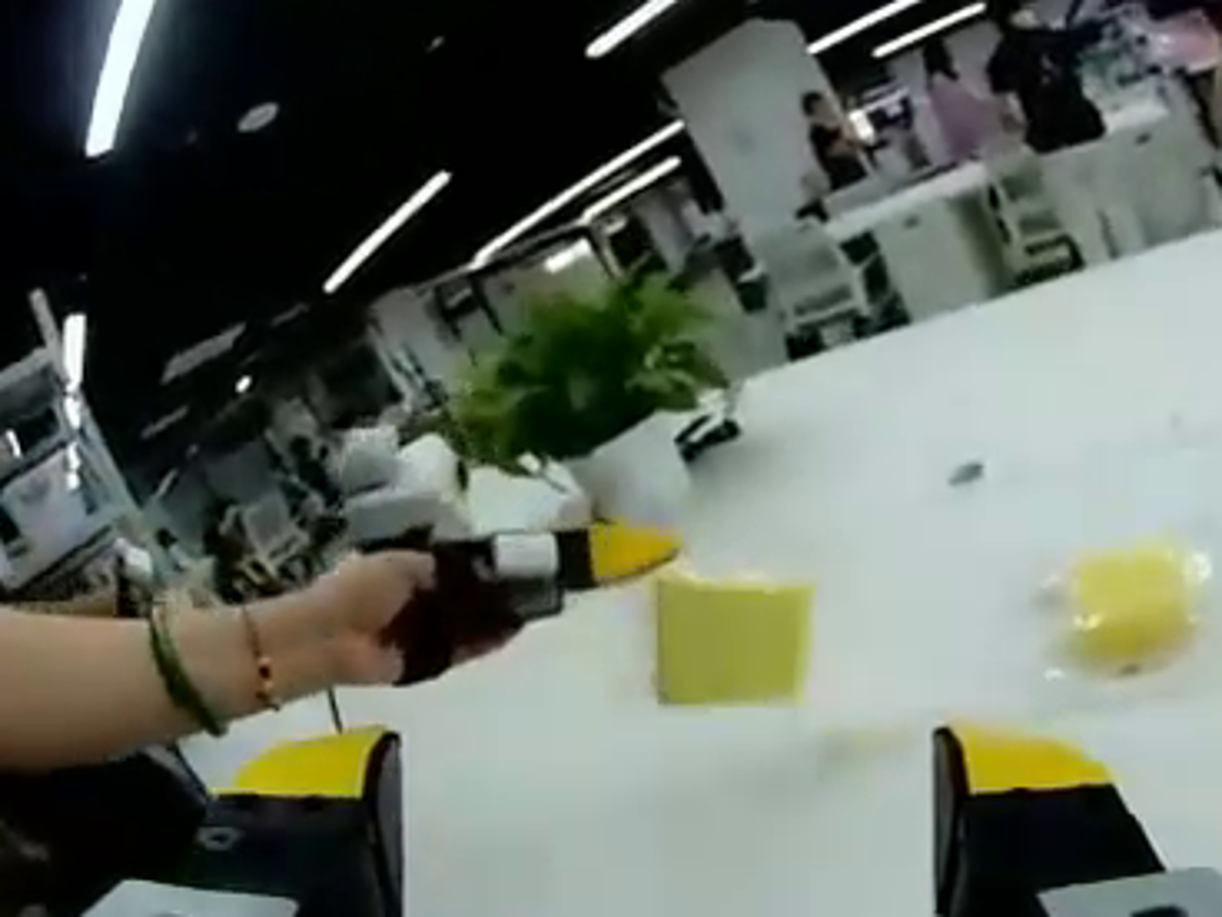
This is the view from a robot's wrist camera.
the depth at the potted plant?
82.0 cm
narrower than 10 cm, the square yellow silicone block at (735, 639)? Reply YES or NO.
YES
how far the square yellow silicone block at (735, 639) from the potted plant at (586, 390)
49.4 cm
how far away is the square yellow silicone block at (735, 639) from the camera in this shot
37.1 cm
